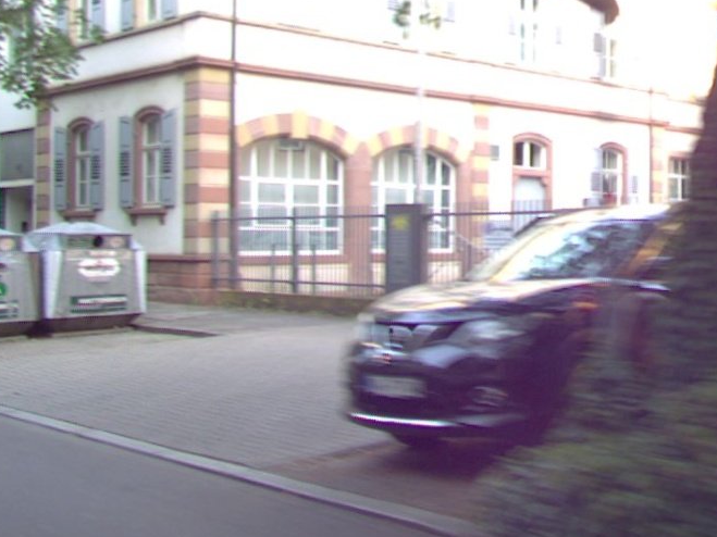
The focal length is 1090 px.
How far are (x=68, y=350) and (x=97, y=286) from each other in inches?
72.6

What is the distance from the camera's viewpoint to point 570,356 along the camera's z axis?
20.8 ft

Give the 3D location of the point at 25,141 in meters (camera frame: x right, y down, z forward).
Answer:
(-7.56, -2.94, 27.60)

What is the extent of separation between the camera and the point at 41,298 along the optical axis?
55.6 ft

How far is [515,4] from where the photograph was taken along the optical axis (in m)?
25.8

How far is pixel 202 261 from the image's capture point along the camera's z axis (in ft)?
69.0

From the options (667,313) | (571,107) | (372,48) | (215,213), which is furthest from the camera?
(571,107)

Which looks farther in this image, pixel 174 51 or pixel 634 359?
pixel 174 51

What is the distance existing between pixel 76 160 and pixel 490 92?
9185 millimetres

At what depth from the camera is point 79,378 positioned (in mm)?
12484

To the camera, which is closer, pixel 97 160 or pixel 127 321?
pixel 127 321

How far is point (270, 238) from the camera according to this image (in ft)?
74.8

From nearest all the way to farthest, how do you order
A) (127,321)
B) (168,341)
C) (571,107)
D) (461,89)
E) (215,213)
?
(168,341) → (127,321) → (215,213) → (461,89) → (571,107)

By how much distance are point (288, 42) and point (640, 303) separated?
17.3m

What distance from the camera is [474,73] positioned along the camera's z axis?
82.4ft

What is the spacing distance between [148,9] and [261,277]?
19.3ft

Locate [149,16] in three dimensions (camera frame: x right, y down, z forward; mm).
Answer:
(-4096, -4982, 23175)

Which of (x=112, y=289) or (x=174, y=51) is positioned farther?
(x=174, y=51)

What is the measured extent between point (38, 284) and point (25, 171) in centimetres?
1142

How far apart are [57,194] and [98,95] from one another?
8.74 feet

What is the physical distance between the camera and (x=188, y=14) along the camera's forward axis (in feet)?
70.0

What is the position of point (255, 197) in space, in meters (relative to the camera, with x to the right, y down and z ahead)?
(-1.93, -1.38, 22.33)

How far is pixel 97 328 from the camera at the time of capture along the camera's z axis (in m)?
17.5
